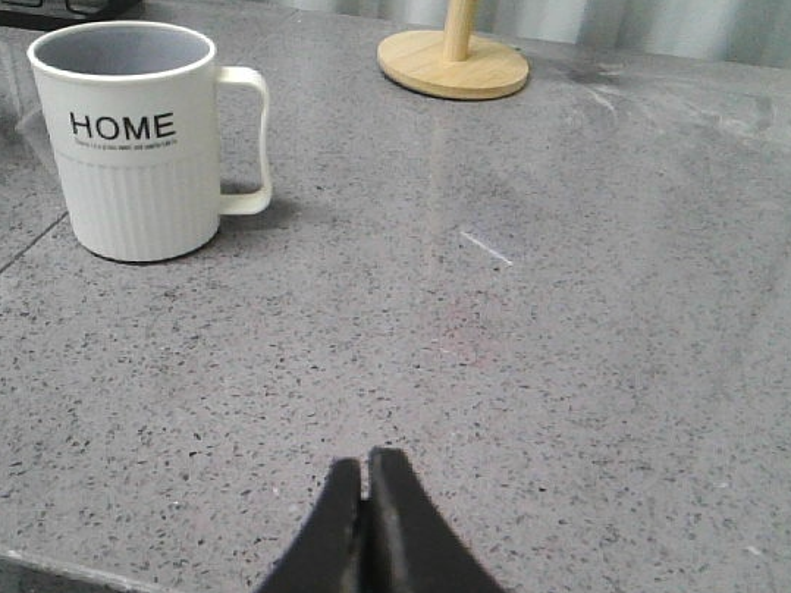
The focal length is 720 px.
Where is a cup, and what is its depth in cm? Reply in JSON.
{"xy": [128, 88], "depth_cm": 30.6}
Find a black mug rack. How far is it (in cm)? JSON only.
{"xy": [43, 3], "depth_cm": 65.9}
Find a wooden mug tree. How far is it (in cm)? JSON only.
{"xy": [454, 63], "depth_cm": 59.5}
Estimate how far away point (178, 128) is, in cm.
32.7
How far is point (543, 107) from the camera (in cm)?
56.7
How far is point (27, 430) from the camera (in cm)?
27.3
